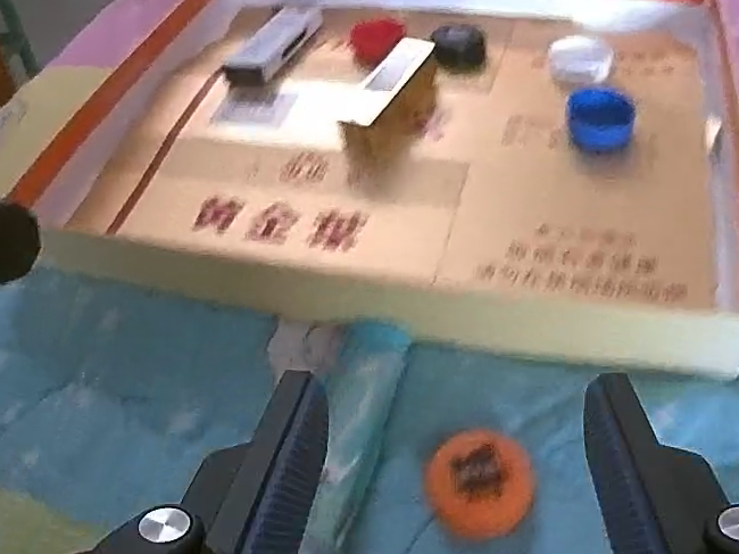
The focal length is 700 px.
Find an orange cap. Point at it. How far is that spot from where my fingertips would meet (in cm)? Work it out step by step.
Where the fingertips would meet: at (466, 400), depth ≈ 12.9 cm
Orange cap: at (478, 481), depth ≈ 18.9 cm
Ahead = object depth - fingertip depth = 18.9 - 12.9 = 6.0 cm
Right of the fingertips ≈ 0.4 cm
Down from the fingertips ≈ 4.1 cm
Distance = √(ahead² + right² + down²) = √(6.0² + 0.4² + 4.1²) = 7.3 cm
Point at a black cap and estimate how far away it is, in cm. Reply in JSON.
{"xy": [461, 46], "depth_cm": 34.8}
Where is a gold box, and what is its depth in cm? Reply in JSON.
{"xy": [392, 108], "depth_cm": 30.7}
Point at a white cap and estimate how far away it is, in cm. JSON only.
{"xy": [580, 57], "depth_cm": 33.7}
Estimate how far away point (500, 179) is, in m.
0.291
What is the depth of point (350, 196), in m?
0.290
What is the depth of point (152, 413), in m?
0.222
